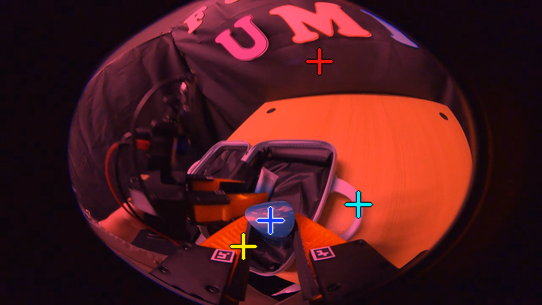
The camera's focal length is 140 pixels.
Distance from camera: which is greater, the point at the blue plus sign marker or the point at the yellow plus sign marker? point at the blue plus sign marker
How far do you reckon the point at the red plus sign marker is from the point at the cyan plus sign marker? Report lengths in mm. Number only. 643
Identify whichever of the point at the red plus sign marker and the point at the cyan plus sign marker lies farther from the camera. point at the red plus sign marker
